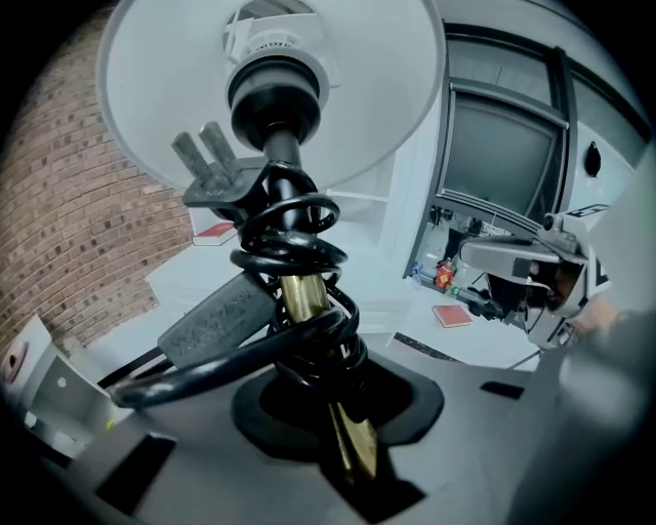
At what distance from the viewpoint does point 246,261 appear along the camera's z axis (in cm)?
7.7

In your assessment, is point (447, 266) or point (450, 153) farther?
point (447, 266)

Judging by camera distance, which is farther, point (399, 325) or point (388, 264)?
point (388, 264)

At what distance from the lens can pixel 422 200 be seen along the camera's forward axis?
710 mm

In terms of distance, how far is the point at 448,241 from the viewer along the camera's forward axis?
103.1cm

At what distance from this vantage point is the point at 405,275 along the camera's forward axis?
3.726 feet

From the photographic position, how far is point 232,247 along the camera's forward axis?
2.144 feet

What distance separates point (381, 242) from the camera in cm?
71.9

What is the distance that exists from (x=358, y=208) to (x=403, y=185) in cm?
30.6

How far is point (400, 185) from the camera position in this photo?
724 millimetres

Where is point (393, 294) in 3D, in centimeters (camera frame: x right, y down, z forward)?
(19.7, 9.5, 45.9)

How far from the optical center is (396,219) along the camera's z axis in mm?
821

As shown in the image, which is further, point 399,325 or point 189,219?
point 189,219

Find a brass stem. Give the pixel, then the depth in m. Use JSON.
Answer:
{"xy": [302, 298], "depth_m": 0.081}

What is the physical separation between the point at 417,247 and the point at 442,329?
58.5 centimetres

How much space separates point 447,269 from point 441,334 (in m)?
0.489

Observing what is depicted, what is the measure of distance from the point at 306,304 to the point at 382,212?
0.715 meters

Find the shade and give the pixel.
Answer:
[174,82]

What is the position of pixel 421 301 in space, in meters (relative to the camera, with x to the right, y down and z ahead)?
(0.636, 0.262, 0.968)
